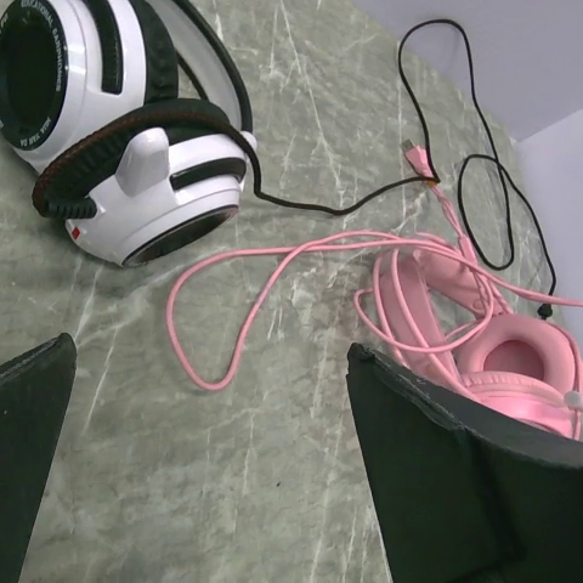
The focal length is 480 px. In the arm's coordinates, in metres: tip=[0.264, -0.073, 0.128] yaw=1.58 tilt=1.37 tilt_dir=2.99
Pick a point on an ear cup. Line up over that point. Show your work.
Ear cup: pixel (162, 88)
Where the gripper would land: (72, 409)
Gap right in the picture: about -0.013 m (as if seen from straight overhead; perspective puts the point's pixel right of the landing spot)
Gap up in the picture: about 0.128 m
Picture right, in the arm's axes = (cos(yaw), sin(yaw)) = (cos(1.58), sin(1.58)) = (-0.009, 1.000)
Picture up, in the arm's axes = (-sin(yaw), cos(yaw)) = (-1.000, -0.009)
Move = gap right * picture right + gap up * picture up = -0.013 * (-0.009, 1.000) + 0.128 * (-1.000, -0.009) = (-0.128, -0.014) m
New position = tip + move = (0.264, -0.073) + (-0.128, -0.014) = (0.136, -0.087) m
Distance to move = sqrt((-0.128)^2 + (-0.014)^2) = 0.129 m
Lined up before the move (within 0.02 m)? 0.129 >= 0.02, so no
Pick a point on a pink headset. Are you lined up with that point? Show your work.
Pink headset: pixel (515, 363)
Where the gripper would land: (72, 409)
Gap right in the picture: about 0.358 m
Gap up in the picture: about 0.074 m
Picture right, in the arm's axes = (cos(yaw), sin(yaw)) = (cos(1.58), sin(1.58)) = (-0.009, 1.000)
Picture up, in the arm's axes = (-sin(yaw), cos(yaw)) = (-1.000, -0.009)
Move = gap right * picture right + gap up * picture up = 0.358 * (-0.009, 1.000) + 0.074 * (-1.000, -0.009) = (-0.077, 0.357) m
New position = tip + move = (0.264, -0.073) + (-0.077, 0.357) = (0.187, 0.284) m
Distance to move = sqrt((-0.077)^2 + 0.357^2) = 0.365 m
Lined up (within 0.02 m)? 0.365 >= 0.02, so no
